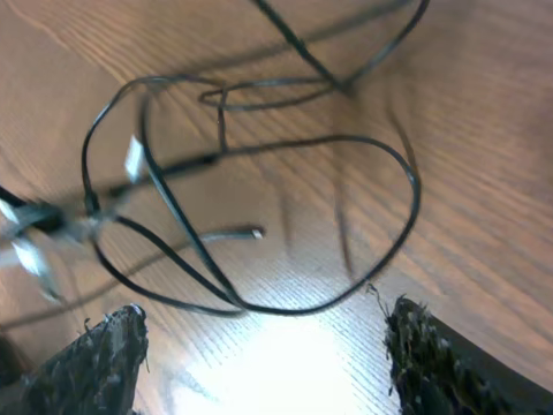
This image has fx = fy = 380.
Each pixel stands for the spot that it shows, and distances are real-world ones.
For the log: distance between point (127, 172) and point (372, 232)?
A straight line from point (127, 172) to point (372, 232) would be 29 cm long.
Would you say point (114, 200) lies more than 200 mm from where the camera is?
yep
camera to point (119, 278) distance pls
The range from the camera to point (119, 278) is 41 cm.
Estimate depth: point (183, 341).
In camera coordinates, point (183, 341) has a depth of 36 cm.
